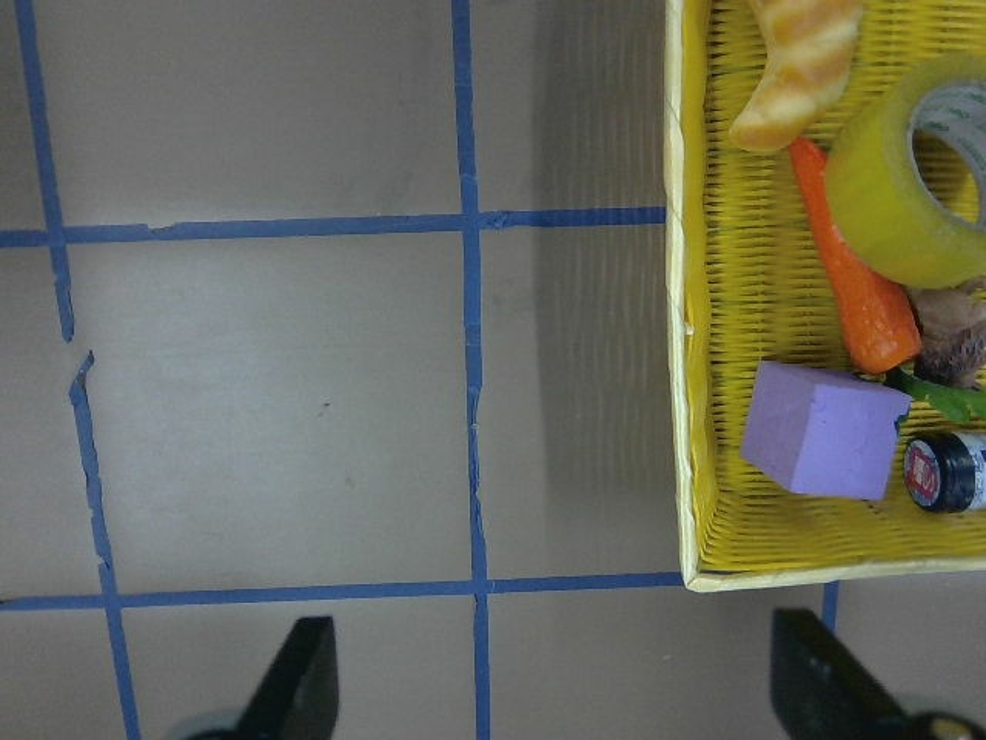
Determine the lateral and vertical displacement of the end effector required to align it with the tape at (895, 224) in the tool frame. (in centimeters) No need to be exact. Move the gripper 18 cm right and 11 cm up.
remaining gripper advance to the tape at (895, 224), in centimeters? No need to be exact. It's 20 cm.
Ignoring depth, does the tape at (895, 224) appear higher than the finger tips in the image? Yes.
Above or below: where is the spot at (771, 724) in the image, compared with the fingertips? The spot at (771, 724) appears below the fingertips in the image.
